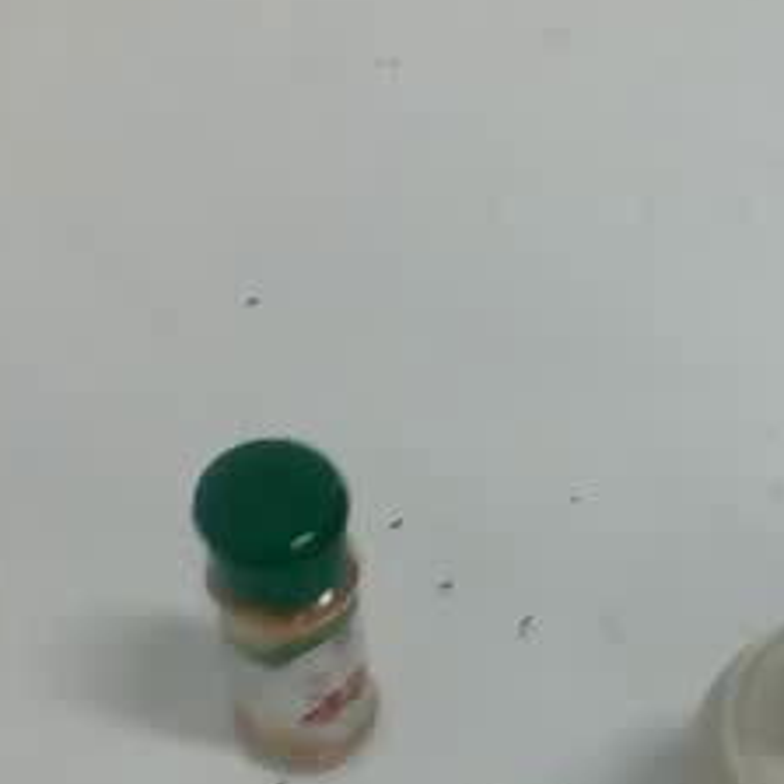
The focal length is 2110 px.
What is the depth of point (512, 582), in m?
0.603
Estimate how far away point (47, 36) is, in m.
0.713
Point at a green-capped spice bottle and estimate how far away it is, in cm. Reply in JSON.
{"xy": [274, 498], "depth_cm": 49.1}
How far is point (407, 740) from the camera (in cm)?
57.2
